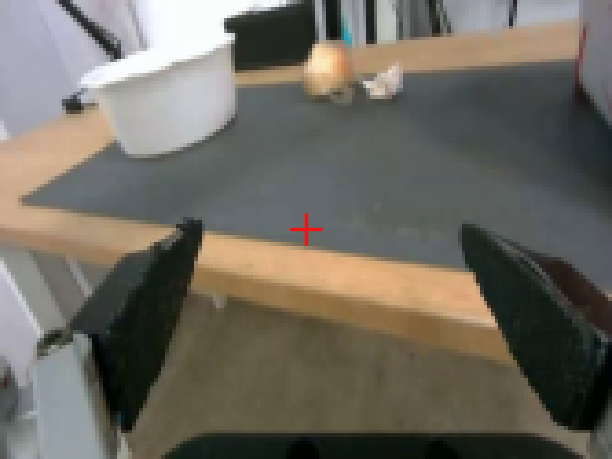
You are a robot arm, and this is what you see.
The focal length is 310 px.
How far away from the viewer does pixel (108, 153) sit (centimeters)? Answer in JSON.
{"result_cm": 48.8}

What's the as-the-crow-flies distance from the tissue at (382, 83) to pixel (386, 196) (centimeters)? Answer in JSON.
{"result_cm": 20.9}

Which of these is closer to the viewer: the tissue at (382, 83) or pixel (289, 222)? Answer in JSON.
{"result": "pixel (289, 222)"}

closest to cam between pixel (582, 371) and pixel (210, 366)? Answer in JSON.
{"result": "pixel (582, 371)"}

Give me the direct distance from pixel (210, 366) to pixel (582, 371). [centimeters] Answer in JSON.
{"result_cm": 115.0}

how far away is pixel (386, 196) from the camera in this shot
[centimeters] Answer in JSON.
{"result_cm": 28.7}

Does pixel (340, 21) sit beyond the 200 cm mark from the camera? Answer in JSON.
{"result": false}

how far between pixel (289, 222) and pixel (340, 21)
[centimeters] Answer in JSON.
{"result_cm": 84.3}

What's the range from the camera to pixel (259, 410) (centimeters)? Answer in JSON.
{"result_cm": 95.4}

